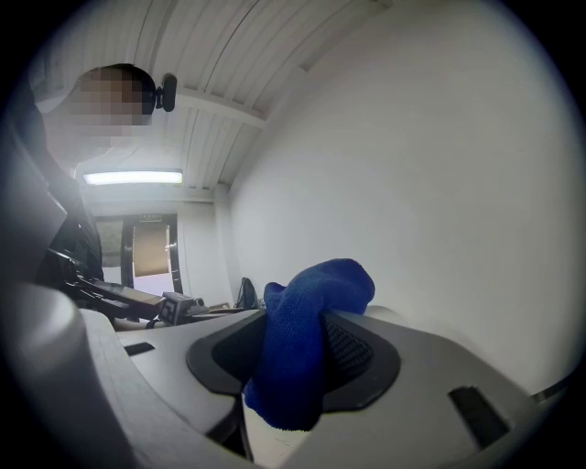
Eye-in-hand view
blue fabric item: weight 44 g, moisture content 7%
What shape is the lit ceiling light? A long, thin rectangle
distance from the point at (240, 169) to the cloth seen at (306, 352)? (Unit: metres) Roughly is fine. 2.1
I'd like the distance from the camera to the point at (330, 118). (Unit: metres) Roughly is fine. 0.7
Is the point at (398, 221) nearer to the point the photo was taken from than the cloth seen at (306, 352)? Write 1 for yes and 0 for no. 0
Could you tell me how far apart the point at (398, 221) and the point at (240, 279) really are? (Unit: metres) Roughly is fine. 1.7
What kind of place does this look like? An indoor room with plain white walls
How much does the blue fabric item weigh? 44 g
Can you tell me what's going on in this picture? A fisheye view shows a gripper holding a blue fabric item between its dark jaws, with a person whose face is blurred standing at the left of a white-walled room.
